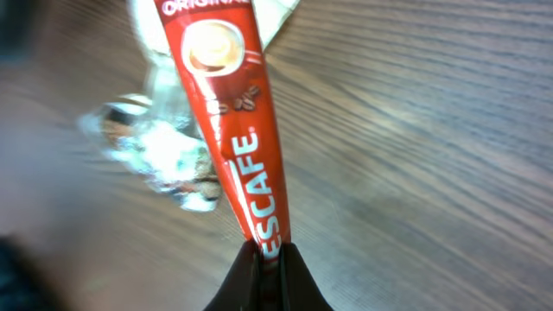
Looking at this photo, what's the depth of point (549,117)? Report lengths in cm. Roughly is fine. ~16cm
